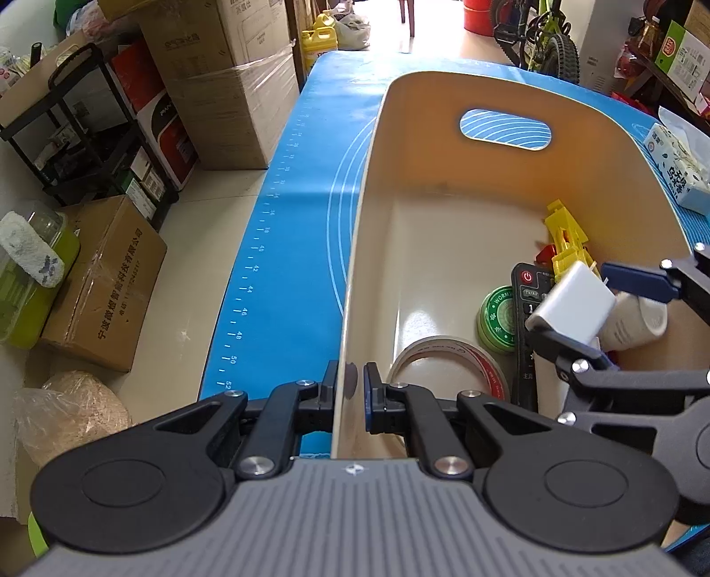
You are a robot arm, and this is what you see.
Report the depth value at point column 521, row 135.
Approx. 33.1 cm

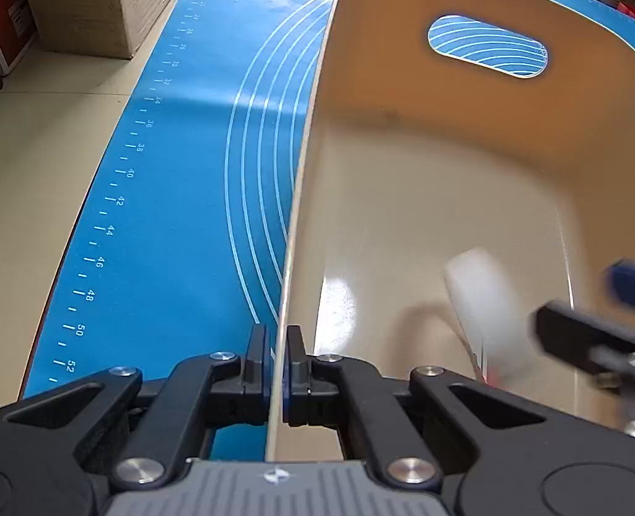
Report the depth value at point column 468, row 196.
Approx. 27.7 cm

